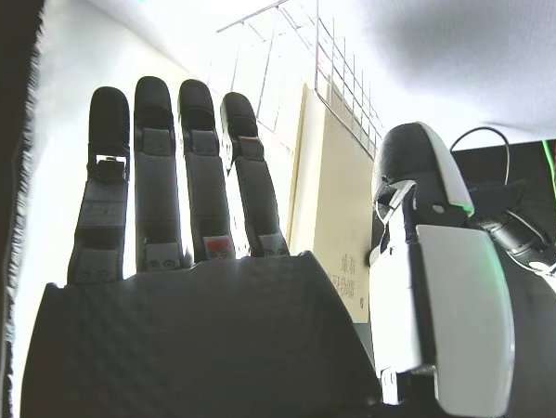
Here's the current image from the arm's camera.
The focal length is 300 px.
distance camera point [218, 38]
Depth: 33.2cm.

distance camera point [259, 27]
Depth: 30.7cm.

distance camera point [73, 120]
Depth: 28.1cm.

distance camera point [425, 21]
Depth: 27.0cm.

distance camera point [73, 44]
Depth: 28.2cm.

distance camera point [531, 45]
Depth: 28.4cm.

